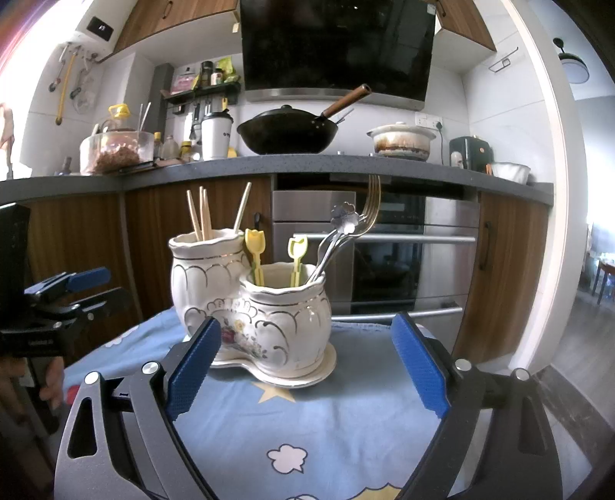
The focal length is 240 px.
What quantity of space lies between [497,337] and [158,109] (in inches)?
74.96

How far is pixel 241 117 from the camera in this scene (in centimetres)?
101.8

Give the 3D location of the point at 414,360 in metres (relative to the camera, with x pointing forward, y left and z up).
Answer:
(0.081, -0.043, -0.043)

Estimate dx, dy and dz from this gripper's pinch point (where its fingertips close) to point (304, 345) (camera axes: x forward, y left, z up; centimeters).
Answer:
(6.8, 0.4, -4.3)

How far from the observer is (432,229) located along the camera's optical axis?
57.4 centimetres

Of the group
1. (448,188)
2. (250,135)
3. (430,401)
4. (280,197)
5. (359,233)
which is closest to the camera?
(430,401)

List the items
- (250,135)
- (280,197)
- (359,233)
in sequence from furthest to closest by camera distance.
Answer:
(250,135) → (280,197) → (359,233)

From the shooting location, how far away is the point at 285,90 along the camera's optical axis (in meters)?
0.94

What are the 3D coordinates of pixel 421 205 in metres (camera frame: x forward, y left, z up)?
(0.561, -0.298, 0.127)

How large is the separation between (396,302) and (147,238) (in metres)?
0.75

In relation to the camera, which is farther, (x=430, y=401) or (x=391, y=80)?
(x=391, y=80)

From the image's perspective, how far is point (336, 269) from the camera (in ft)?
1.97

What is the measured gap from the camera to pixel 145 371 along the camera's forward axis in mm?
61

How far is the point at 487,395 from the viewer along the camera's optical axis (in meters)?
0.05

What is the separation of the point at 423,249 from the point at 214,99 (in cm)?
115.9

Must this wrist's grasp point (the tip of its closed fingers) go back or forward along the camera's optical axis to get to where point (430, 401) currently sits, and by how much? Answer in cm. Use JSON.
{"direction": "back", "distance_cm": 6.8}

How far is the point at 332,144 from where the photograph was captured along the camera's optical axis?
42.06 inches

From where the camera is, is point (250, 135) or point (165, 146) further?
point (165, 146)

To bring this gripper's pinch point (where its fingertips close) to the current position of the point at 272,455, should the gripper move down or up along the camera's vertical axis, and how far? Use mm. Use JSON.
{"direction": "down", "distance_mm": 125}

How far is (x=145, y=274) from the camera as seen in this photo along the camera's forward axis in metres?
0.61

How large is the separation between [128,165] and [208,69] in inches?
30.14

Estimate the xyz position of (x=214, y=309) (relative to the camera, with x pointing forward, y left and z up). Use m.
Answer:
(0.206, 0.088, -0.052)

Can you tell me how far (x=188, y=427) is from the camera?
0.15 metres

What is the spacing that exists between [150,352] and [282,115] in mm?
703

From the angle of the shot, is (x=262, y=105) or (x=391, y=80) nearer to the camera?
(x=391, y=80)

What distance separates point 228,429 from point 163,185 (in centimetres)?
60.8

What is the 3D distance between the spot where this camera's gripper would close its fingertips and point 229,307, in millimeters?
110
